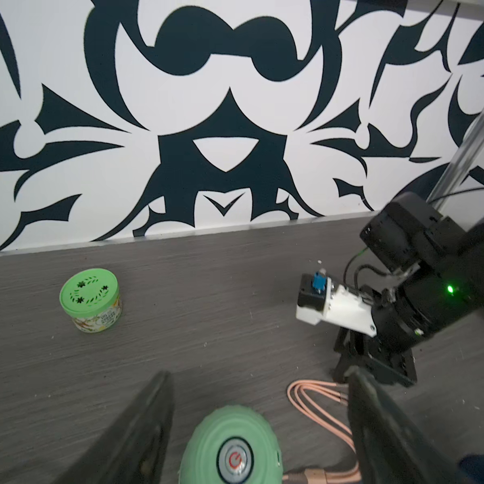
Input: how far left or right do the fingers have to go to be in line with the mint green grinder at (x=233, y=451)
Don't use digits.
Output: left: eighteen millimetres
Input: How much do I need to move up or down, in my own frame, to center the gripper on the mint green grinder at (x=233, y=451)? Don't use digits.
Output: down: one hundred fifty-two millimetres
